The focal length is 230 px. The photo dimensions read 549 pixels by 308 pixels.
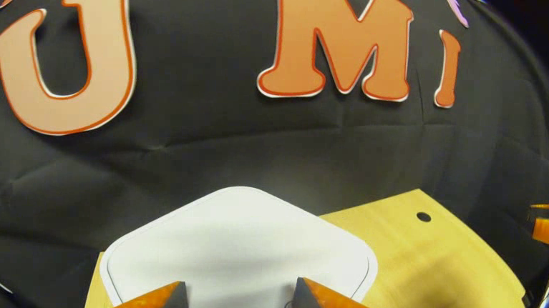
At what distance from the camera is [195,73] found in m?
0.294

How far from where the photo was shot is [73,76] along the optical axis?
218 mm

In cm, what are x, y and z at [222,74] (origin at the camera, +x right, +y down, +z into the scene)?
(-6.9, -13.3, 31.0)

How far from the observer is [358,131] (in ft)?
1.530

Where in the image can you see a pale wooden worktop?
(447,268)

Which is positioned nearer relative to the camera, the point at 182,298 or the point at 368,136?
the point at 182,298

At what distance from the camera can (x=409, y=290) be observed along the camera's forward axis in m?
0.281

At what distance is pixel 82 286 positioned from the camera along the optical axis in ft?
1.180

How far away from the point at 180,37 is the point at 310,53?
0.634 ft

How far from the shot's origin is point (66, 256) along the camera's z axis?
1.092 ft

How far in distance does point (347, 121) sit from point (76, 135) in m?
0.489

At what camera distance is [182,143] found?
342mm

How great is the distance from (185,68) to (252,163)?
0.217m

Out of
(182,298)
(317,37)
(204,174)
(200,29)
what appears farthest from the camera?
(204,174)

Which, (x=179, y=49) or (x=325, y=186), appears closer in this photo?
(x=179, y=49)

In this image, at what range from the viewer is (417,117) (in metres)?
0.524

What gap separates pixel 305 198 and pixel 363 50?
1.239 feet

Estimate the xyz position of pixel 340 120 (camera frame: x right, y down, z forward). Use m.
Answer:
(0.128, -0.077, 0.432)
